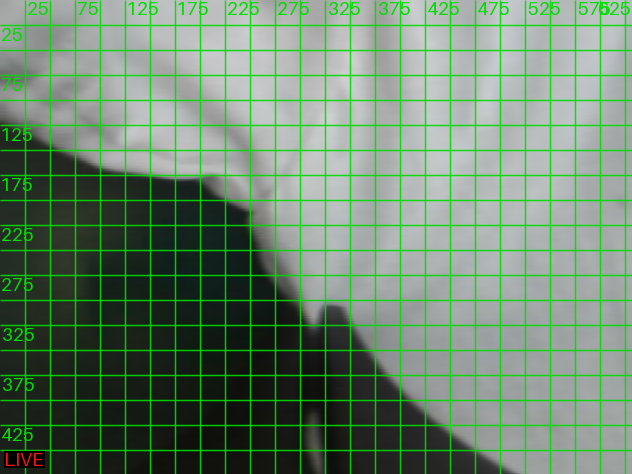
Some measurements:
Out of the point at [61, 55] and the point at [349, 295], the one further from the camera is the point at [349, 295].
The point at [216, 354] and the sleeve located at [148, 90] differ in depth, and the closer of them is the sleeve located at [148, 90].
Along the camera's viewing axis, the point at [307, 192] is 11.4 cm out.
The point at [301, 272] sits 11.5 cm from the camera.
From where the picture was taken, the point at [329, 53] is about 11.0 cm away.
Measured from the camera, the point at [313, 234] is 11.5 cm away.
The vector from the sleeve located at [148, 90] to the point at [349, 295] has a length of 6.5 cm.
